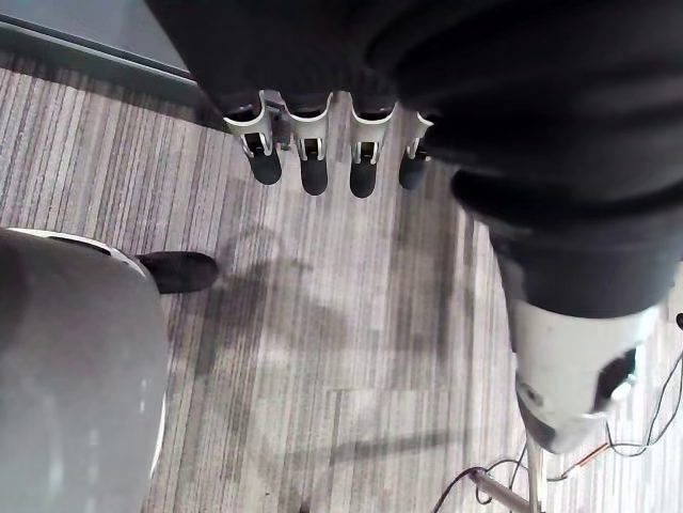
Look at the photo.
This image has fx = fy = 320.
Tell me the distance between the camera and the surface at [328, 491].
Answer: Approximately 61.3 cm.
Tell me the distance between the camera and the surface at [98, 93].
Answer: Approximately 52.2 cm.
Tell me the distance between the camera and the surface at [303, 77].
Answer: Approximately 7.9 cm.
Tell me the distance between the camera and the surface at [31, 397].
Answer: Approximately 11.0 cm.
Tell me the distance between the camera and the surface at [100, 44].
Answer: Approximately 40.8 cm.
Tell me the distance between the camera and the surface at [258, 348].
Answer: Approximately 58.5 cm.
